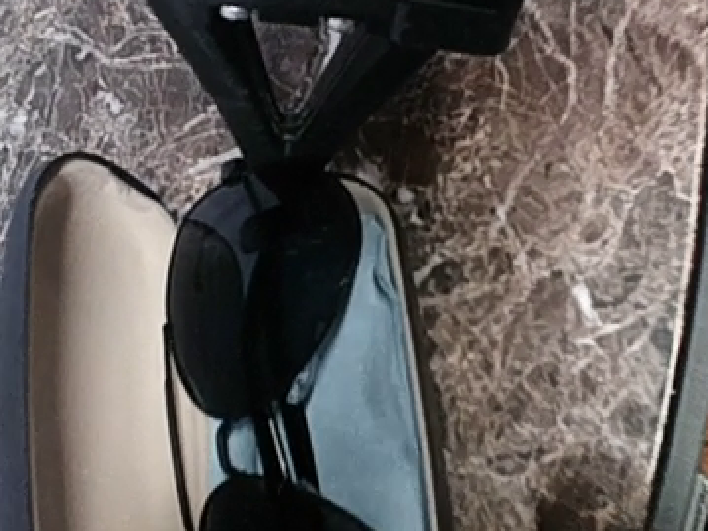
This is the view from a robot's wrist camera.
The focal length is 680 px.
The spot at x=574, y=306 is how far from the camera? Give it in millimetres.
164mm
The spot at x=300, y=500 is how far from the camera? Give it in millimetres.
153mm
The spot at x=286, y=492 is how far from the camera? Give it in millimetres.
155mm
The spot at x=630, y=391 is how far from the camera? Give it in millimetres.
156mm
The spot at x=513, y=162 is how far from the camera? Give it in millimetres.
176mm
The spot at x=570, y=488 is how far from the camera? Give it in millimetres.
156mm
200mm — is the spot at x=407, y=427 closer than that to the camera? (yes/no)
yes
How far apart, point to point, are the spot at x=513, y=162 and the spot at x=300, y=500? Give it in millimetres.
102mm
